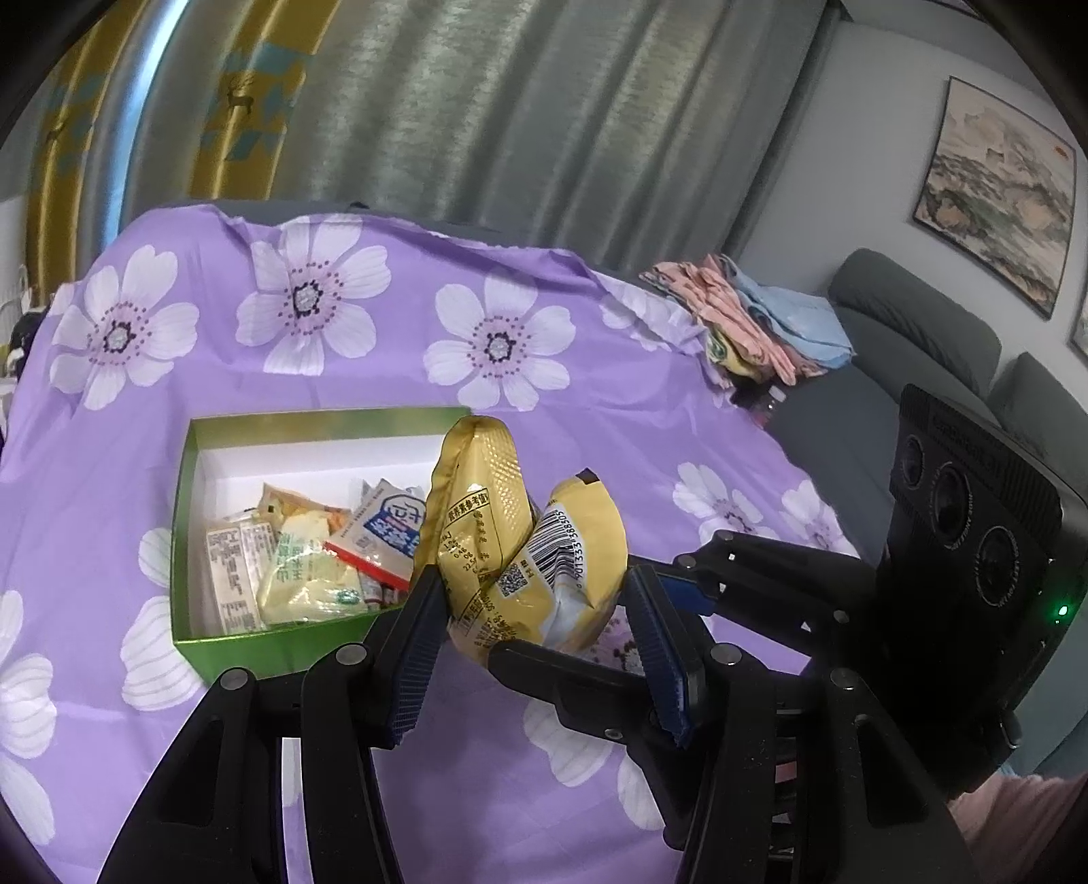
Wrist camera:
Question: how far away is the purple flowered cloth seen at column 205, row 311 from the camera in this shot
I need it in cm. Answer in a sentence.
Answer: From the viewpoint of this photo, the purple flowered cloth seen at column 205, row 311 is 39.1 cm away.

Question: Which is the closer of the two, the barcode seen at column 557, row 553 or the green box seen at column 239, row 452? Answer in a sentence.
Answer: Of the barcode seen at column 557, row 553 and the green box seen at column 239, row 452, the lower depth value goes to the barcode.

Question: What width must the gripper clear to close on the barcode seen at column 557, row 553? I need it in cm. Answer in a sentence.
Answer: The estimated width of the barcode seen at column 557, row 553 is 1.4 cm.

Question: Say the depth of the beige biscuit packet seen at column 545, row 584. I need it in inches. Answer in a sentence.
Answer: The beige biscuit packet seen at column 545, row 584 appears at a camera distance of 4.1 in.

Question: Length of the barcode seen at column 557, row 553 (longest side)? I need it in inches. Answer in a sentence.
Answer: The actual length of the barcode seen at column 557, row 553 is close to 0.8 in.

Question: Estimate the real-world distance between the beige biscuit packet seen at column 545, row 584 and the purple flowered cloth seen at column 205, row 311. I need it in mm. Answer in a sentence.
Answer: The actual distance between the beige biscuit packet seen at column 545, row 584 and the purple flowered cloth seen at column 205, row 311 is close to 573 mm.

